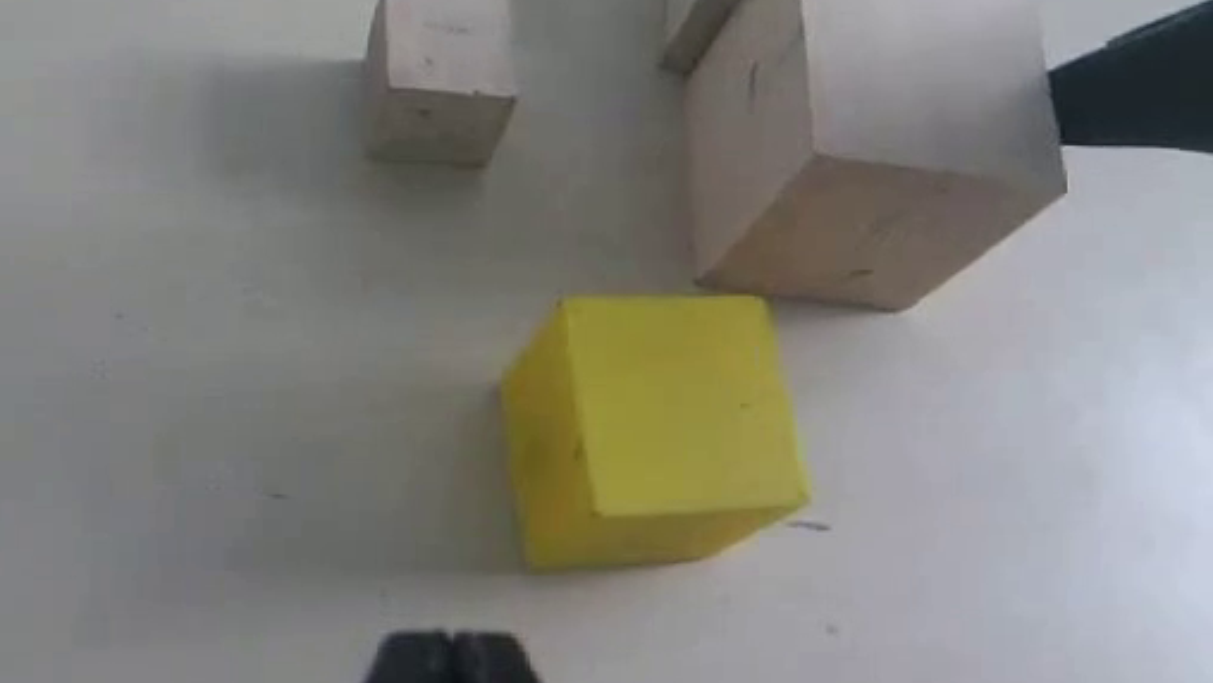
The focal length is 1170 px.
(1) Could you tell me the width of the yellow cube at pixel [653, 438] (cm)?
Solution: approximately 8.1 centimeters
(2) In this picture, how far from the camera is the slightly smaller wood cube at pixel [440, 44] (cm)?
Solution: approximately 35.3 centimeters
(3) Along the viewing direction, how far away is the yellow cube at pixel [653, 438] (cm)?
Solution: approximately 29.5 centimeters
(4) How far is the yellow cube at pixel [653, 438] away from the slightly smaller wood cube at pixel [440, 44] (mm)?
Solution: approximately 141 millimeters
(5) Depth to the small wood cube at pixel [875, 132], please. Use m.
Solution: approximately 0.325 meters
